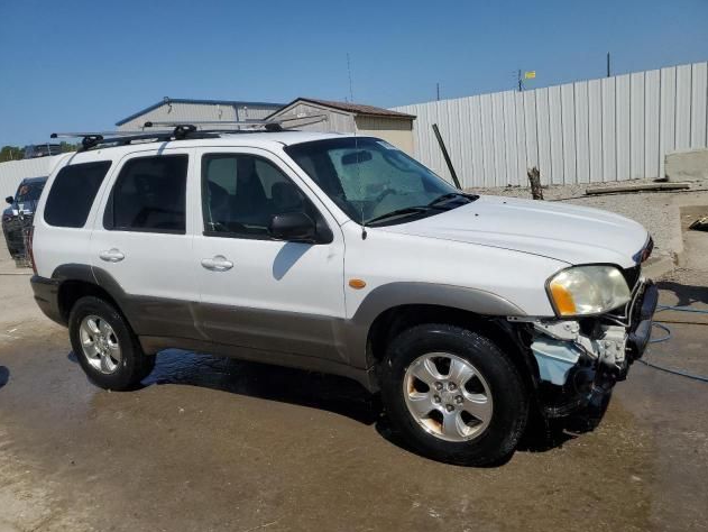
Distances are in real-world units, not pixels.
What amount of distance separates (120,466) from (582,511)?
2789 millimetres

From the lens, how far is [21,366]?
6.51 metres

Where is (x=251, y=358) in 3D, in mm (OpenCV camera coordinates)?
(-714, 647, 4407)

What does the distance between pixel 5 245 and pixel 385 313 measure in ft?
58.1

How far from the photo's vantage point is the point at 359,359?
383 cm

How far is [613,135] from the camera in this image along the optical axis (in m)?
14.5

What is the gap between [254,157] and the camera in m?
4.21

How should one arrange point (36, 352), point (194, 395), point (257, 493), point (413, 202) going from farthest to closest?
point (36, 352), point (194, 395), point (413, 202), point (257, 493)

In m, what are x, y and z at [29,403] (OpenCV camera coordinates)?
(-2.78, 1.18, 5.42)

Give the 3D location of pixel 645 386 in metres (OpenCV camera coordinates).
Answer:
(2.06, 0.85, 4.44)

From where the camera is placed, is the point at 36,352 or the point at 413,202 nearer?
the point at 413,202

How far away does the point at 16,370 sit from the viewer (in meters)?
6.38

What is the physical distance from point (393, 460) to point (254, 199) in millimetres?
1904

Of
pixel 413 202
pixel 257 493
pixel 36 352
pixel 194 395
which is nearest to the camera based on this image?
pixel 257 493

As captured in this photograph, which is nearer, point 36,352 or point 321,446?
point 321,446

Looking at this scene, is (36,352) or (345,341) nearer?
(345,341)

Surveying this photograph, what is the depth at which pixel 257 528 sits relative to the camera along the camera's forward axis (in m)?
3.22

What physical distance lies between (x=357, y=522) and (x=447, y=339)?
105 cm

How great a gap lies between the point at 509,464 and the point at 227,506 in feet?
5.24

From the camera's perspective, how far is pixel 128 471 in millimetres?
3957

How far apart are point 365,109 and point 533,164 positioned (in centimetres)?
439

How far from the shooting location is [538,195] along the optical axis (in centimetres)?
929

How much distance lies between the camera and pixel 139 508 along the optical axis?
138 inches
